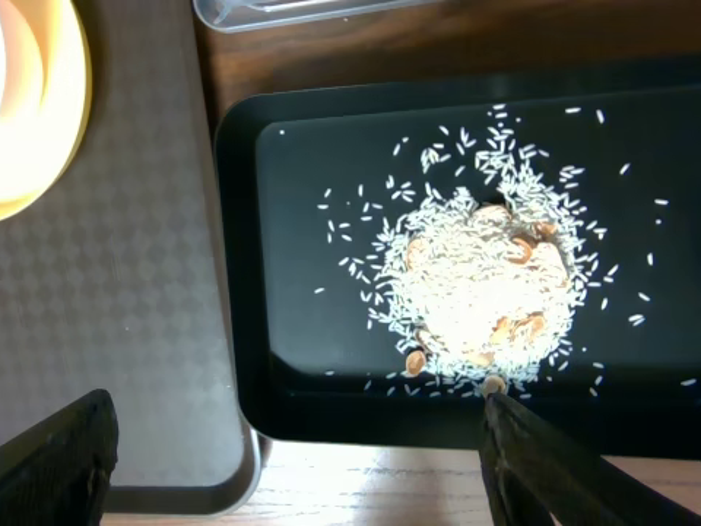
Distance from the fingertips to the yellow plate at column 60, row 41: 28 centimeters.
